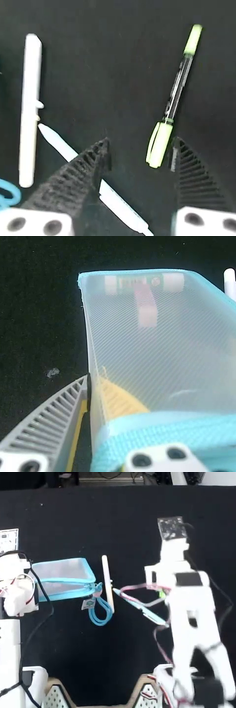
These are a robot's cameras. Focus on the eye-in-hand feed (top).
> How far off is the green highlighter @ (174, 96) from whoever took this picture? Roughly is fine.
0.21 meters
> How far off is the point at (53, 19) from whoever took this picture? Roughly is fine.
0.22 meters
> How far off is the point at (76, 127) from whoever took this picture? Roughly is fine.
0.22 meters
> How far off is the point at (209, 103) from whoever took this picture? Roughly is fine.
0.21 meters
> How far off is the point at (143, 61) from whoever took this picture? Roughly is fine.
0.22 meters
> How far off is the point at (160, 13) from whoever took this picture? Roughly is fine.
0.22 meters
